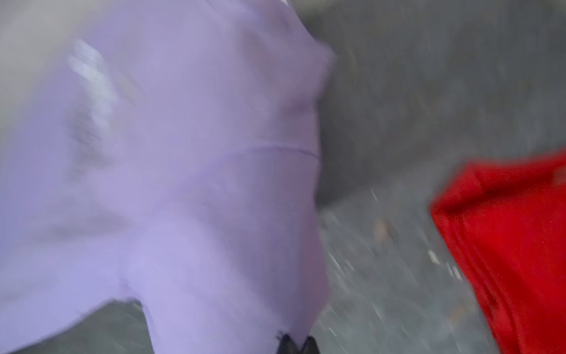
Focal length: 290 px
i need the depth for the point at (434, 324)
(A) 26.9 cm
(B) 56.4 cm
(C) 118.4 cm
(A) 26.9 cm
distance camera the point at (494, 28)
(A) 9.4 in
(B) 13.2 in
(B) 13.2 in
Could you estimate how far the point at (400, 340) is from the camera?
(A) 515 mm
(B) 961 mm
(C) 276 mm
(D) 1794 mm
(C) 276 mm
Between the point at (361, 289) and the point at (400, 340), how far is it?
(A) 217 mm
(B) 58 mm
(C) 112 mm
(B) 58 mm
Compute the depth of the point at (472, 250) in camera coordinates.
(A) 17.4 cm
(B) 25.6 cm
(B) 25.6 cm
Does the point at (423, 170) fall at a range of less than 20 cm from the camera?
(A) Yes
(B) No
(B) No
